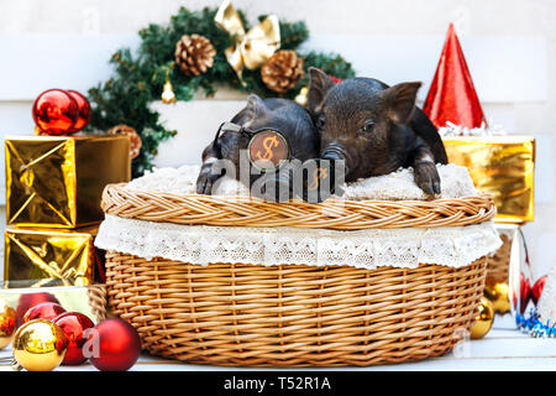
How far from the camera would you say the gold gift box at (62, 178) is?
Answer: 1.46 m
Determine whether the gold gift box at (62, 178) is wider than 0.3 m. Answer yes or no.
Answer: no
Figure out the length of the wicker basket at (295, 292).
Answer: 0.42 m
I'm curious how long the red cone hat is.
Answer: 0.16 m
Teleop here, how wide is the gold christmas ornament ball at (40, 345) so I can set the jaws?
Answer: 0.06 m
